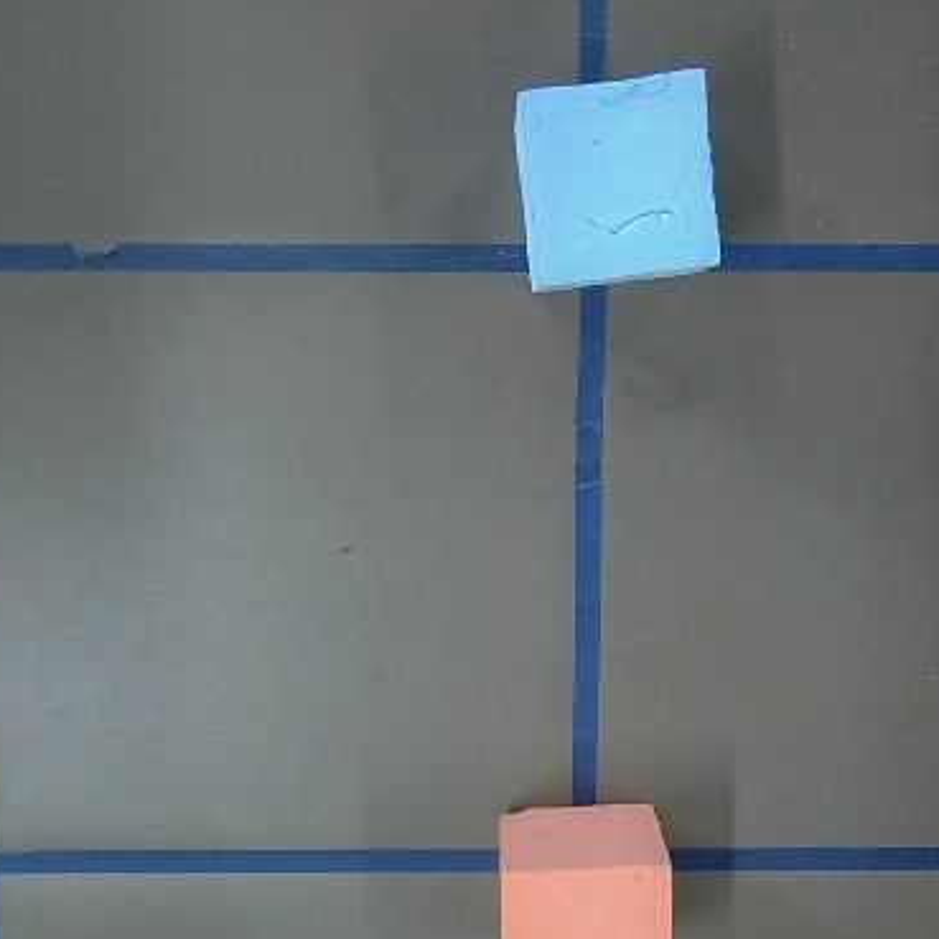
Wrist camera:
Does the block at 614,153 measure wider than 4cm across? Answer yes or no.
yes
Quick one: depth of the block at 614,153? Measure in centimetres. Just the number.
36.6
